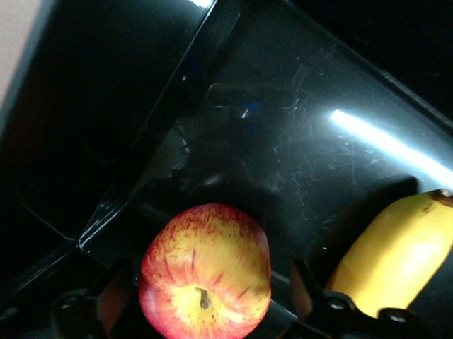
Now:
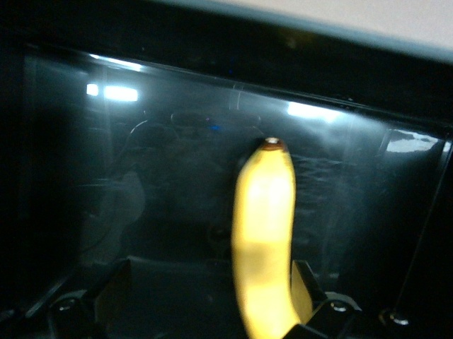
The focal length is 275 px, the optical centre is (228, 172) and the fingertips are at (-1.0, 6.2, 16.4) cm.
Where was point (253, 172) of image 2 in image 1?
[420, 221]
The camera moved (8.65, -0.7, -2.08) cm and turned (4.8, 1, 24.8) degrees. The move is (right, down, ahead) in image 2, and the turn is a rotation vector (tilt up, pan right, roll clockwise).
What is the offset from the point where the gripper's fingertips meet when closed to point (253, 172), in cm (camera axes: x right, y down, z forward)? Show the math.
Match in image 1: (420, 221)
Lens distortion: small
Corrected for the turn = (420, 221) rotated by (-4.8, -1, -24.8) degrees = (422, 159)
Disparity in x = 422 - 253 = 169 px
Pixels from centre = 422 - 228 = 194 px
Depth = (focal length * move right - pixels from centre * move ahead) / disparity = (275 * 8.65 - 194 * (-2.08)) / 169 = (2378.75 - (-403.52)) / 169 = 2782.27 / 169 = 16.5 cm
Right of the camera = (x - centre x) * depth / focal length = (253 - 228) * 16.5 / 275 = 1.5 cm
Down from the camera = (y - centre y) * depth / focal length = (172 - 172) * 16.5 / 275 = 0.0 cm
Offset = (right, down, depth) - fingertips = (1.5, 0.0, 16.5) - (-1.0, 6.2, 16.4) = (2.5, -6.2, 0.1) cm
If I closed now, would that point be between the fingertips? no
